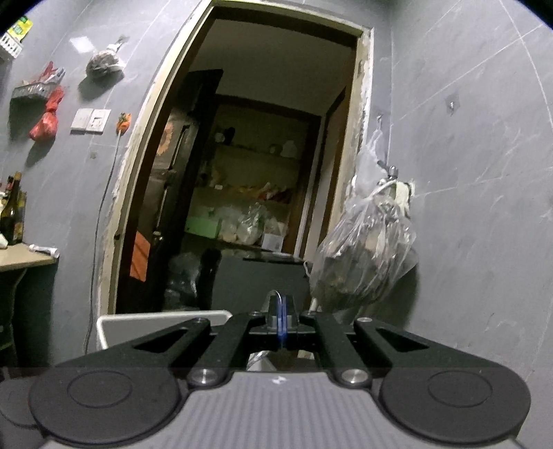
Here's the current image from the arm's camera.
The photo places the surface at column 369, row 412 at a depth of 1.6 inches.
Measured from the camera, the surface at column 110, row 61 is 23.5 inches away.
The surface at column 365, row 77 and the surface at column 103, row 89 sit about 39.5 inches from each other.
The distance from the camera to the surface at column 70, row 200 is 26.0 inches.
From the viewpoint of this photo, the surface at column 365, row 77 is 31.6 inches away.
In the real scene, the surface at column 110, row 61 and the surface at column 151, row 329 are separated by 38.9 inches, point to point.
